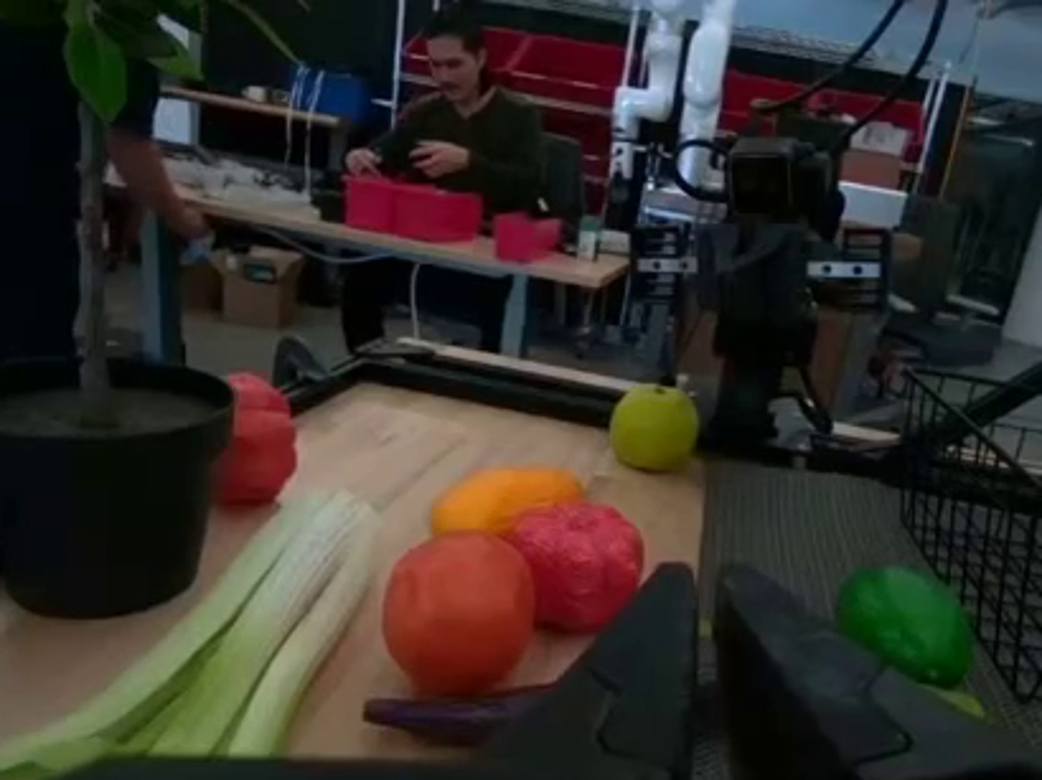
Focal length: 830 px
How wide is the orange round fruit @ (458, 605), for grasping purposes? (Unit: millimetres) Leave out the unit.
64

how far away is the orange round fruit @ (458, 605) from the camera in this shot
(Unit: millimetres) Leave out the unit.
351

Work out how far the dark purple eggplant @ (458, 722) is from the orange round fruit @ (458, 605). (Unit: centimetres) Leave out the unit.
4.8

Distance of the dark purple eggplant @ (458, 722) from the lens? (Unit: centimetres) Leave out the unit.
34.3

